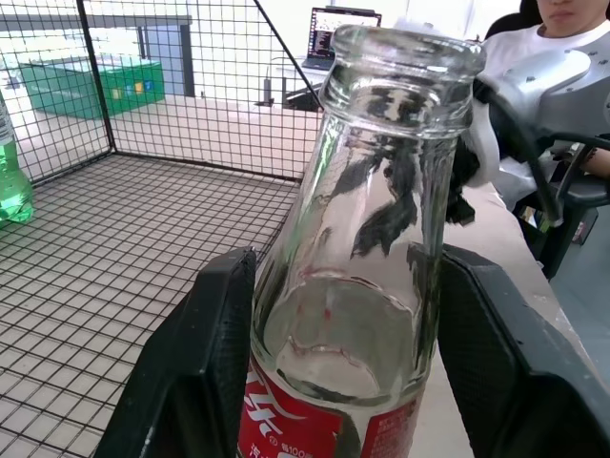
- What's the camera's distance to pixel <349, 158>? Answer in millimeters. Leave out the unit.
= 84
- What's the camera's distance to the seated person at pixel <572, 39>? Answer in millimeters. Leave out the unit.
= 842
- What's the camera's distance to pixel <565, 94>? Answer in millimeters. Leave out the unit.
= 233
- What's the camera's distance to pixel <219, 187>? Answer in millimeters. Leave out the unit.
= 415
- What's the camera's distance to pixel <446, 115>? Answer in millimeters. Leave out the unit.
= 78
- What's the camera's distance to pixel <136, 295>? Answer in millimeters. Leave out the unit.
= 261
